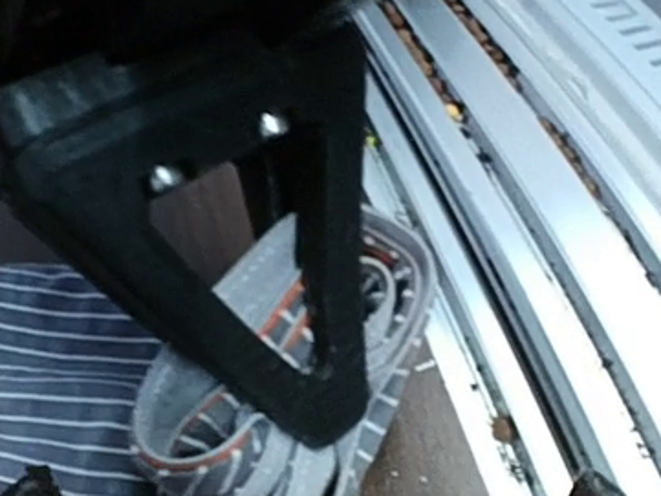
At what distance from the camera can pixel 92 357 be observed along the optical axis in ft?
0.58

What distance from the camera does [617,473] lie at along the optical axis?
147 mm

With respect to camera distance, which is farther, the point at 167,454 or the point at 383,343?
the point at 383,343

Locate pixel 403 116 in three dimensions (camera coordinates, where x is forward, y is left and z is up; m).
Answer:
(0.237, -0.029, 0.051)

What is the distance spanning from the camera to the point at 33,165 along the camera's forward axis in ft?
0.25

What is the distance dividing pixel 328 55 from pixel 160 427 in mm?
72

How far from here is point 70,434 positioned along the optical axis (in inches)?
6.16

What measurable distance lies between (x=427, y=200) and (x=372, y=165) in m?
0.03

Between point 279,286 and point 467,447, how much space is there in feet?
0.25

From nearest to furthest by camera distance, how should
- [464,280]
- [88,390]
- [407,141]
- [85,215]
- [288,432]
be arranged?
[85,215]
[288,432]
[88,390]
[464,280]
[407,141]

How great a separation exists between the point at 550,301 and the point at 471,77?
103 millimetres

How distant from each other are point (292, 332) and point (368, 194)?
0.10 meters

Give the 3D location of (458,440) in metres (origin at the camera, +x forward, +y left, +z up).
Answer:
(0.159, -0.035, -0.052)

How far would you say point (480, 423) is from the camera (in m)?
0.16

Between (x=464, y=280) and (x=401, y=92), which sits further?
(x=401, y=92)

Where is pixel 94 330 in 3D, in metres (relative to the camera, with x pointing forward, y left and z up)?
(0.182, 0.073, -0.027)

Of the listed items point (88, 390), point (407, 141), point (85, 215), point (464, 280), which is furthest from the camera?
point (407, 141)

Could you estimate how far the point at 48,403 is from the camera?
164 mm

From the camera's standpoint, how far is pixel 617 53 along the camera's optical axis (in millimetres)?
231

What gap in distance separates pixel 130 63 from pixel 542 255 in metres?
0.15

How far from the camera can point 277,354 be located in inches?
4.32

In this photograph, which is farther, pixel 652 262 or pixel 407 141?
pixel 407 141

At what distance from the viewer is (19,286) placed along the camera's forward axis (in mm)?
192
